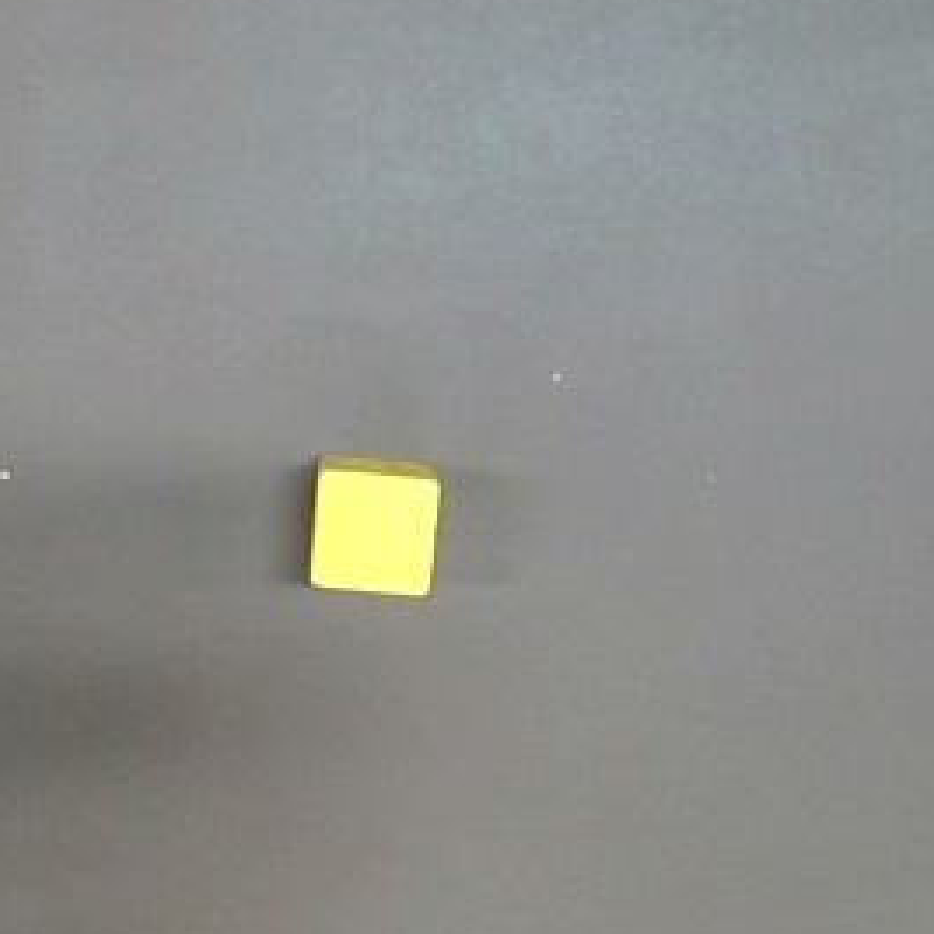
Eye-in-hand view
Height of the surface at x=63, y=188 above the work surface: 0 cm
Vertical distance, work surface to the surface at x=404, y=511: 4 cm
